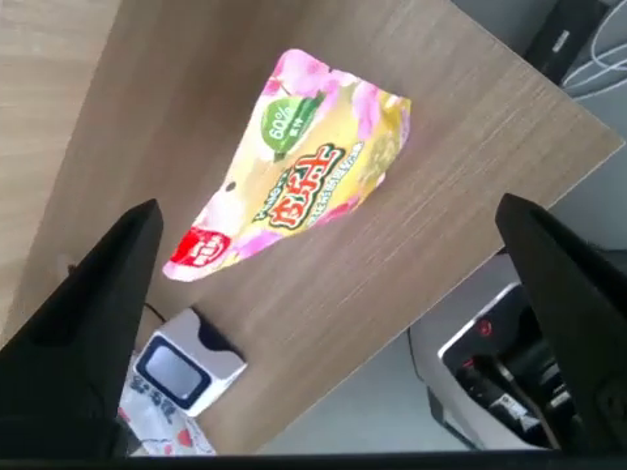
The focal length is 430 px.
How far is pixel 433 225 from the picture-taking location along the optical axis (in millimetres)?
411

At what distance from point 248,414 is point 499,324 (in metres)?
0.641

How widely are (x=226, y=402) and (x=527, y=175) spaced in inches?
18.25

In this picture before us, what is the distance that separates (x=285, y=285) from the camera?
493mm

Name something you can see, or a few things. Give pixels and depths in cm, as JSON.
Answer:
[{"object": "white barcode scanner", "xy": [184, 372], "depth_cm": 51.5}]

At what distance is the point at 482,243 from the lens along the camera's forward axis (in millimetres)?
399

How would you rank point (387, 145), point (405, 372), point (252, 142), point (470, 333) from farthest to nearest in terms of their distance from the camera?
point (405, 372) > point (470, 333) > point (387, 145) > point (252, 142)

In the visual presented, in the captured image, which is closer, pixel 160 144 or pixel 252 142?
pixel 252 142

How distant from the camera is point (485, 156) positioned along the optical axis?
37.8 cm

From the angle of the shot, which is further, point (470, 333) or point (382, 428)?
point (382, 428)

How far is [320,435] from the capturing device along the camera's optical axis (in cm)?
149.1

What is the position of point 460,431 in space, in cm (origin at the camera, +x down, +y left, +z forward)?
(51.0, -38.1, 112.6)

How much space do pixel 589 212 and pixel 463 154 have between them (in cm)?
84.7

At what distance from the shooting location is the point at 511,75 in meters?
0.355

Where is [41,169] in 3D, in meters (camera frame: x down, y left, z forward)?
(-0.088, 0.361, 0.549)

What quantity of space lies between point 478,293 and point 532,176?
631 millimetres

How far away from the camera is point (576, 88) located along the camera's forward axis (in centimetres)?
98.2

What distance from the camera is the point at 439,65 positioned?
374 mm
